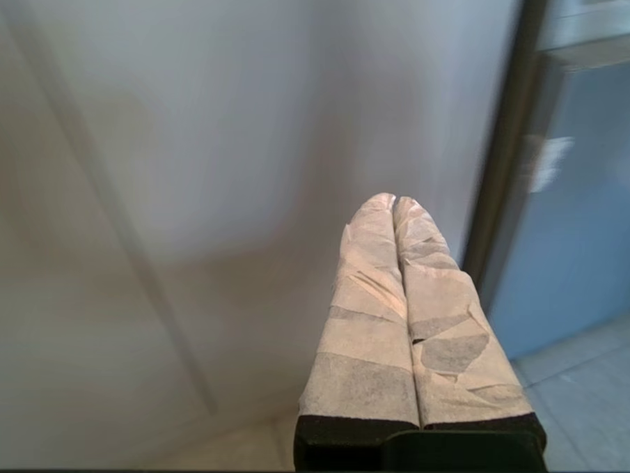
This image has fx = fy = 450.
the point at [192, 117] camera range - 502 mm
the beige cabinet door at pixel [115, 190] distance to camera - 530 mm
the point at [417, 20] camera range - 510 mm
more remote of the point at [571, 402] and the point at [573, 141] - the point at [571, 402]
